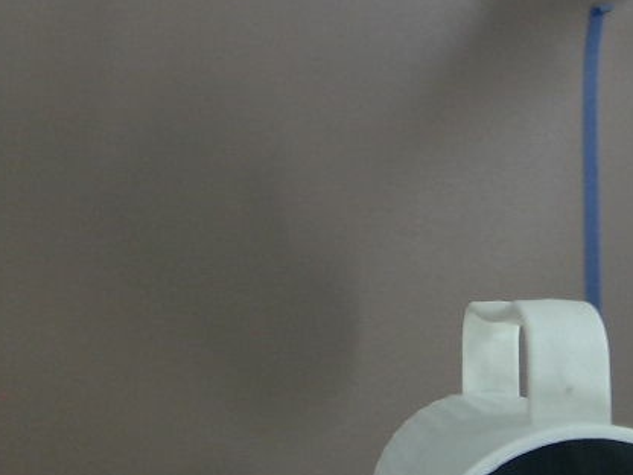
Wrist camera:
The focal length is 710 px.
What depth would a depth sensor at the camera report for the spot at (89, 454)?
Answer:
About 0.302 m
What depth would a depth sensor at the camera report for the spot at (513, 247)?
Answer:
About 0.352 m
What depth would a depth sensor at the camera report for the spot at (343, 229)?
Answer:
About 0.343 m
